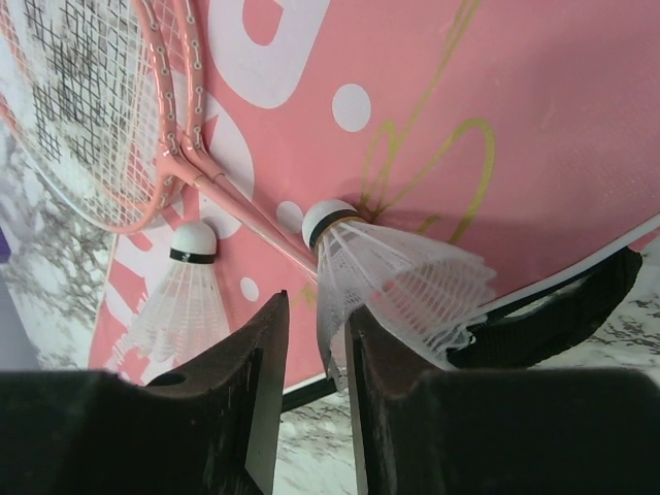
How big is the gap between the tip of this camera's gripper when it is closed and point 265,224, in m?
0.064

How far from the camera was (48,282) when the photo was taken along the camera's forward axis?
49.8 centimetres

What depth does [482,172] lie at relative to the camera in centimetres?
13.9

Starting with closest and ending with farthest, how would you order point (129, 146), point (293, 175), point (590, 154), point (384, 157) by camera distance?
point (590, 154) → point (384, 157) → point (293, 175) → point (129, 146)

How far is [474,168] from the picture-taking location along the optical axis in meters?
0.140

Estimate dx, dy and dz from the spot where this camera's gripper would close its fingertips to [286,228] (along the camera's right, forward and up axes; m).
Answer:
(-0.018, 0.059, 0.031)

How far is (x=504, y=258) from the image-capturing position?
5.60 inches

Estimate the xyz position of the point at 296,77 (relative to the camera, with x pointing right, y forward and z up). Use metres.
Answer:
(-0.016, 0.175, 0.075)

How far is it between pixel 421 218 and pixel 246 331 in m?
0.086

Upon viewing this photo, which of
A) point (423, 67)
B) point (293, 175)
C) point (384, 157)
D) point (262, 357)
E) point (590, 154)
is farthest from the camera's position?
point (293, 175)

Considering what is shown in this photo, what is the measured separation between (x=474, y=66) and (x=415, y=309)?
0.270 ft

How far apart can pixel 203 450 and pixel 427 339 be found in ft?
0.336

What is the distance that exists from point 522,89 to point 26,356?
826 mm

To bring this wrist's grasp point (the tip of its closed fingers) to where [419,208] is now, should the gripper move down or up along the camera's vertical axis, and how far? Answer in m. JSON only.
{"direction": "up", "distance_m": 0.036}

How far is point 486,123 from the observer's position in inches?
5.25

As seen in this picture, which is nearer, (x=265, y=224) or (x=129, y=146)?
(x=265, y=224)

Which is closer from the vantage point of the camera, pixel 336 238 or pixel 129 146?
pixel 336 238

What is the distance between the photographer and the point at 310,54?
16.7 cm

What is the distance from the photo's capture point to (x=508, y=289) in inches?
5.69

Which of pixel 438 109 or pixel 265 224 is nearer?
pixel 438 109

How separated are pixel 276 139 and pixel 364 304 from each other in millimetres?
102

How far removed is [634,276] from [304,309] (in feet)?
0.483

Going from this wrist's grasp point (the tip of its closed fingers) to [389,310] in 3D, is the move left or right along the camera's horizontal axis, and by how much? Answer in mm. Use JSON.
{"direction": "right", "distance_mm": 25}

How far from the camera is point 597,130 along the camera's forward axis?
0.116 metres

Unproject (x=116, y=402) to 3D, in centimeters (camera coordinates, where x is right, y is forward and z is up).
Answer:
(-2.0, 3.7, -1.4)

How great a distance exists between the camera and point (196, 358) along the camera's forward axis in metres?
0.089

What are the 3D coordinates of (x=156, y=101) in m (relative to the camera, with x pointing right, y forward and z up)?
(-0.103, 0.235, 0.087)
